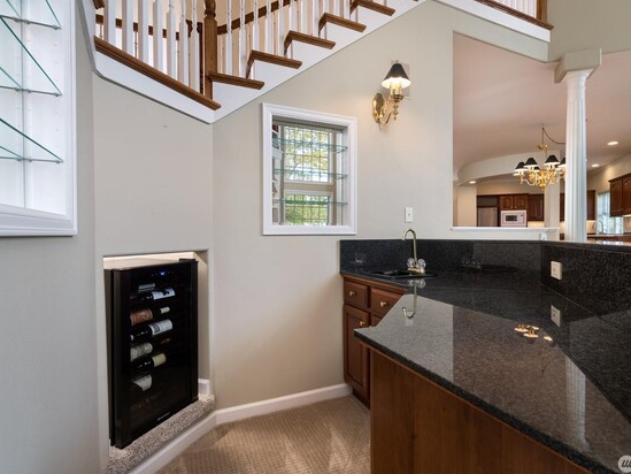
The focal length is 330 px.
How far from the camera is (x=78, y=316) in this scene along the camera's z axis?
1.29 m

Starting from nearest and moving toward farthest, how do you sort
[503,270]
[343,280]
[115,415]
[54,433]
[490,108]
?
[54,433]
[115,415]
[503,270]
[343,280]
[490,108]

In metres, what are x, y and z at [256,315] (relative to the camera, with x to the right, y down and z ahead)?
(-0.38, 0.53, 2.24)

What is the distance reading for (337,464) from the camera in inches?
67.8

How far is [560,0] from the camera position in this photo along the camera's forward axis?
9.91 ft

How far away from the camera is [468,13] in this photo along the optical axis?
2777 millimetres

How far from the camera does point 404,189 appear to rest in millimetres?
2638

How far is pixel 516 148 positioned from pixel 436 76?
499 cm

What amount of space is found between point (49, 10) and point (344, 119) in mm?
1712

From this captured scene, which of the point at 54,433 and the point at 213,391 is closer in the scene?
the point at 54,433

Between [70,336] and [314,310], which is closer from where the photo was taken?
[70,336]

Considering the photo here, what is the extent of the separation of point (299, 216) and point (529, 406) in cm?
205

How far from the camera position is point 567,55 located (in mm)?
2958

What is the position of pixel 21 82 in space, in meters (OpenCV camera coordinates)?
(-0.88, -0.46, 1.05)

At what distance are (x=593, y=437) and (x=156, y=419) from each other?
199cm

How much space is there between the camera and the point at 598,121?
478 centimetres

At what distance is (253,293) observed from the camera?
223cm

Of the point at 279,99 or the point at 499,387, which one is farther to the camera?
the point at 279,99

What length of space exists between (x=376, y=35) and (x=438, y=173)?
118 centimetres

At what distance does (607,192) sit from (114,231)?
35.6ft

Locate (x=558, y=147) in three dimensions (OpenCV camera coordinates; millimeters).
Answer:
(4924, -1805, 6424)

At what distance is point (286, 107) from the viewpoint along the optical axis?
2291 millimetres

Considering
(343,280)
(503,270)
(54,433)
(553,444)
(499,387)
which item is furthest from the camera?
(343,280)
